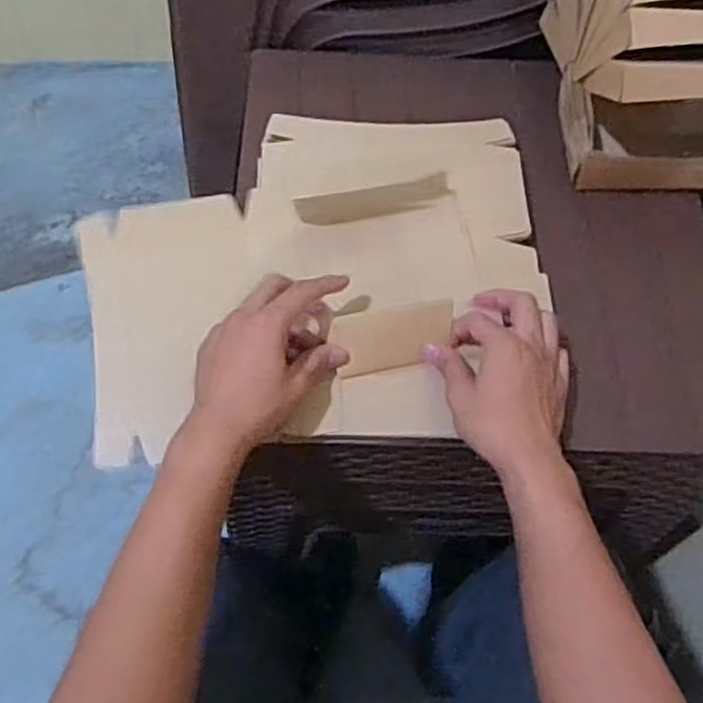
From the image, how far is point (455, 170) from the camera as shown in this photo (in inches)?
26.77

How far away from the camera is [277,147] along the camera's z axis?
0.701 metres

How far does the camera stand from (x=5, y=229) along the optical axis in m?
1.385

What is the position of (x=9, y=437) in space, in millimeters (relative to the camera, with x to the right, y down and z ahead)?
(-559, 141, 1197)

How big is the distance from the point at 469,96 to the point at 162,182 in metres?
0.870

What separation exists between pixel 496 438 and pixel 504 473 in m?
0.025

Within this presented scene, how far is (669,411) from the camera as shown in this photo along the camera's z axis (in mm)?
592

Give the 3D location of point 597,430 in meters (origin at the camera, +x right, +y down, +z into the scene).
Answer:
(0.200, 0.064, 0.593)

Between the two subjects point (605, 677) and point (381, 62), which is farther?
point (381, 62)

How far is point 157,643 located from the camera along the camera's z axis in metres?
0.410

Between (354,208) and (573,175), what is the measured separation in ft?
0.690

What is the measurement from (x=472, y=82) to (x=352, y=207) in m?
0.242

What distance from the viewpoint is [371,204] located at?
653 millimetres

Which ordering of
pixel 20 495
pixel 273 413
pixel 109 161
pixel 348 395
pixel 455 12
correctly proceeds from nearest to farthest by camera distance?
pixel 273 413, pixel 348 395, pixel 455 12, pixel 20 495, pixel 109 161

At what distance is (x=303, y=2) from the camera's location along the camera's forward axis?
0.762 metres

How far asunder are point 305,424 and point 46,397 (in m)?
0.815

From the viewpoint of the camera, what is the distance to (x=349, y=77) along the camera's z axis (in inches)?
30.51

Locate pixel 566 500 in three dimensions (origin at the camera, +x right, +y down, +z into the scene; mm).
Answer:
(140, 97, 477)

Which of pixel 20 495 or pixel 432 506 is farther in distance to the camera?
pixel 20 495

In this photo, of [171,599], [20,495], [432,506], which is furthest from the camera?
[20,495]

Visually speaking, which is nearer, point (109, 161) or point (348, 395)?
point (348, 395)

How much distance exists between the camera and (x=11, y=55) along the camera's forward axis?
1.615m

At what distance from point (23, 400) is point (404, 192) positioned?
2.777 feet
